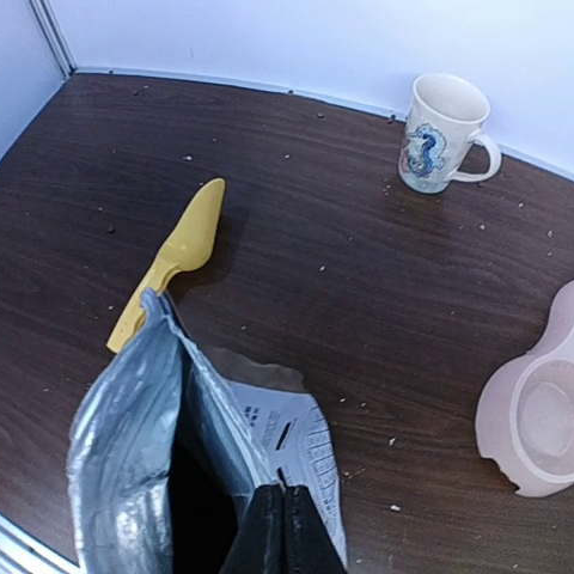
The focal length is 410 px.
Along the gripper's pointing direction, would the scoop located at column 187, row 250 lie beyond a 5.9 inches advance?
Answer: yes
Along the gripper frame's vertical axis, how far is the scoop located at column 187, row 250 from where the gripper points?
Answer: The up/down move of the end effector in its own frame that lines it up with the scoop located at column 187, row 250 is 2.0 inches down.
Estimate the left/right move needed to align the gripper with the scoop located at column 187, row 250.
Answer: Measured sideways from the fingers, the position of the scoop located at column 187, row 250 is 3.9 inches left.
